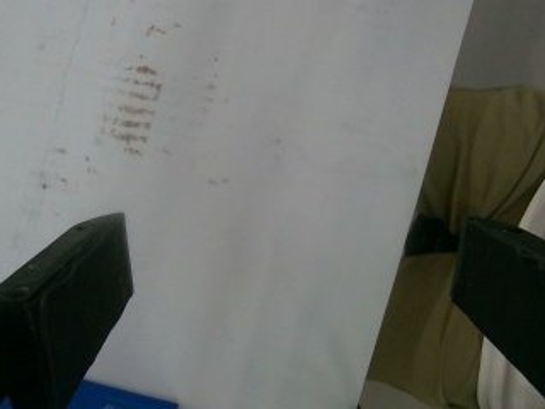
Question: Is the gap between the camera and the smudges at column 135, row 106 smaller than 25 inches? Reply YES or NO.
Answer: YES.

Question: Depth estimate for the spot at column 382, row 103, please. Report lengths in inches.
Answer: Roughly 11.7 inches.

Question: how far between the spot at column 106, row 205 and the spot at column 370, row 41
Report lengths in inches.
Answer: Roughly 9.8 inches.

